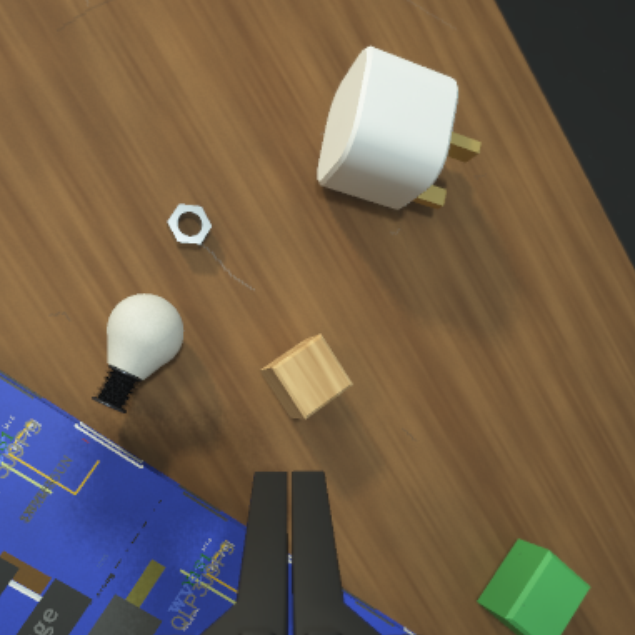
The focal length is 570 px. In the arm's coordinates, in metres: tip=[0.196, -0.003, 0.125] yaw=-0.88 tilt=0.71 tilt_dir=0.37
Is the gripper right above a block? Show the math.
Block: at (307, 377)
Spot straight below the gripper: (246, 470)
Gap right in the image ~ 0.016 m
Gap up in the image ~ 0.032 m
Image right, in the arm's axes = (cos(yaw), sin(yaw)) = (cos(-0.88), sin(-0.88)) = (0.637, -0.771)
Image up, in the arm's axes = (-sin(yaw), cos(yaw)) = (0.771, 0.637)
Move = gap right * image right + gap up * image up = 0.016 * (0.637, -0.771) + 0.032 * (0.771, 0.637) = (0.035, 0.008) m
Goal = tip + move = (0.196, -0.003) + (0.035, 0.008) = (0.231, 0.005) m
Length of the move = sqrt(0.035**2 + 0.008**2) = 0.036 m
Lined up (within 0.02 m)? 0.036 >= 0.02, so no
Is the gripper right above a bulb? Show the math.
Bulb: at (139, 345)
Spot straight below the gripper: (246, 470)
Gap right in the image ~ -0.037 m
Gap up in the image ~ 0.041 m
Image right, in the arm's axes = (cos(yaw), sin(yaw)) = (cos(-0.88), sin(-0.88)) = (0.637, -0.771)
Image up, in the arm's axes = (-sin(yaw), cos(yaw)) = (0.771, 0.637)
Move = gap right * image right + gap up * image up = -0.037 * (0.637, -0.771) + 0.041 * (0.771, 0.637) = (0.008, 0.055) m
Goal = tip + move = (0.196, -0.003) + (0.008, 0.055) = (0.204, 0.052) m
Length of the move = sqrt(0.008**2 + 0.055**2) = 0.056 m
Lined up (within 0.02 m)? 0.056 >= 0.02, so no
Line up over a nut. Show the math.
Nut: at (189, 214)
Spot straight below the gripper: (246, 470)
Gap right in the image ~ -0.020 m
Gap up in the image ~ 0.088 m
Image right, in the arm's axes = (cos(yaw), sin(yaw)) = (cos(-0.88), sin(-0.88)) = (0.637, -0.771)
Image up, in the arm's axes = (-sin(yaw), cos(yaw)) = (0.771, 0.637)
Move = gap right * image right + gap up * image up = -0.020 * (0.637, -0.771) + 0.088 * (0.771, 0.637) = (0.055, 0.071) m
Goal = tip + move = (0.196, -0.003) + (0.055, 0.071) = (0.251, 0.068) m
Length of the move = sqrt(0.055**2 + 0.071**2) = 0.090 m
Lined up before moving (within 0.02 m)? 0.090 >= 0.02, so no
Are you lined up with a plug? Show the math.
Plug: at (392, 132)
Spot straight below the gripper: (246, 470)
Gap right in the image ~ 0.039 m
Gap up in the image ~ 0.107 m
Image right, in the arm's axes = (cos(yaw), sin(yaw)) = (cos(-0.88), sin(-0.88)) = (0.637, -0.771)
Image up, in the arm's axes = (-sin(yaw), cos(yaw)) = (0.771, 0.637)
Move = gap right * image right + gap up * image up = 0.039 * (0.637, -0.771) + 0.107 * (0.771, 0.637) = (0.107, 0.038) m
Goal = tip + move = (0.196, -0.003) + (0.107, 0.038) = (0.303, 0.035) m
Length of the move = sqrt(0.107**2 + 0.038**2) = 0.114 m
Lined up (within 0.02 m)? 0.114 >= 0.02, so no
